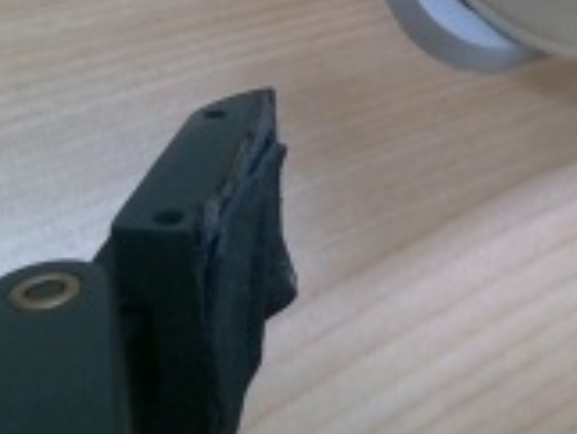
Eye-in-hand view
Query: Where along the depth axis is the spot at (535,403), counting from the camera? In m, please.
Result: about 0.170m
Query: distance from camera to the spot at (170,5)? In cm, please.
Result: about 18.2cm
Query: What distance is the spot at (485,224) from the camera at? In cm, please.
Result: about 18.1cm
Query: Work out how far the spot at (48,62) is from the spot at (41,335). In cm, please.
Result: about 11.7cm
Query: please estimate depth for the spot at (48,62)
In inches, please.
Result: about 6.8in
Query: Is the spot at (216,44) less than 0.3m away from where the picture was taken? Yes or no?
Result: yes
